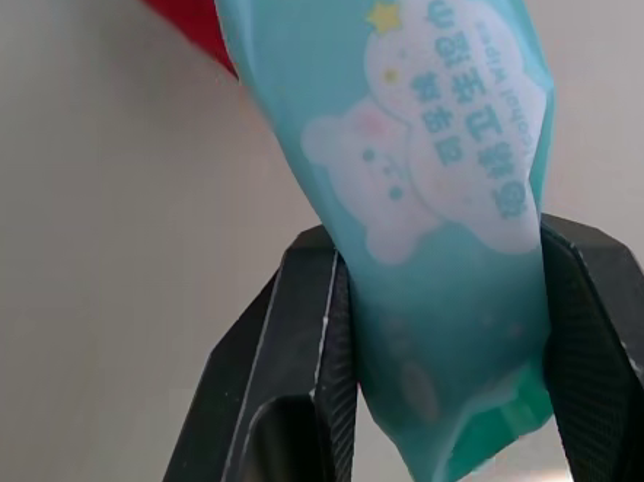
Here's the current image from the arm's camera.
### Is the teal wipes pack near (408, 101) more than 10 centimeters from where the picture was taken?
No

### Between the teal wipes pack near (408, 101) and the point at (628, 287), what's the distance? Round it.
About 4 centimeters apart.

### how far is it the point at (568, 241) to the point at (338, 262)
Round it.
3 centimeters

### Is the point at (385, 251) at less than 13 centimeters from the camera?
Yes

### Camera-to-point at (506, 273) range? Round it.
Estimated at 7 centimeters.

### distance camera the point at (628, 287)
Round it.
6 centimeters or so.

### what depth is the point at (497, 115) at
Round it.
It's 8 centimeters away.

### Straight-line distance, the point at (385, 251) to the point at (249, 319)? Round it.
About 2 centimeters, straight-line.

